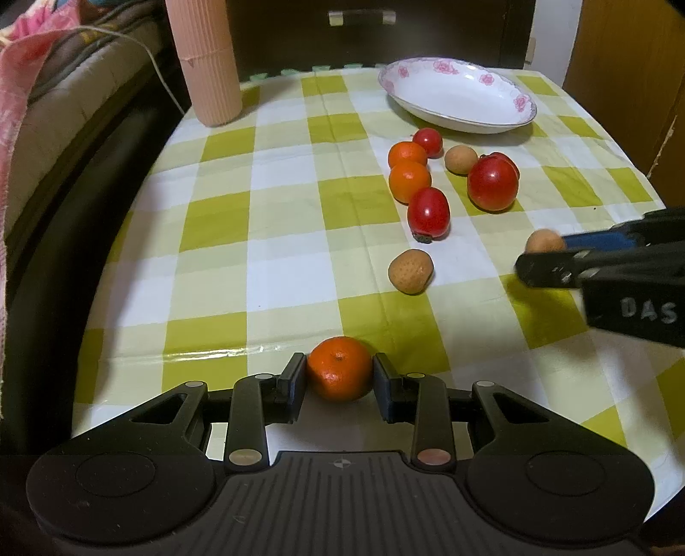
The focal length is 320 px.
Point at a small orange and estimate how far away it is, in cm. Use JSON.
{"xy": [340, 372], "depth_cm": 13.9}
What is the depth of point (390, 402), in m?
0.10
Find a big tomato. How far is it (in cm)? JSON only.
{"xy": [492, 184], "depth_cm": 21.4}
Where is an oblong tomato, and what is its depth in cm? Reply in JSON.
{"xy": [428, 211], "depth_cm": 20.3}
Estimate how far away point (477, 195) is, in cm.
22.5
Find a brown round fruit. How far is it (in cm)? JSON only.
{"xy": [544, 242], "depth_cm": 14.2}
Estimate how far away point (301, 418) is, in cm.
15.8
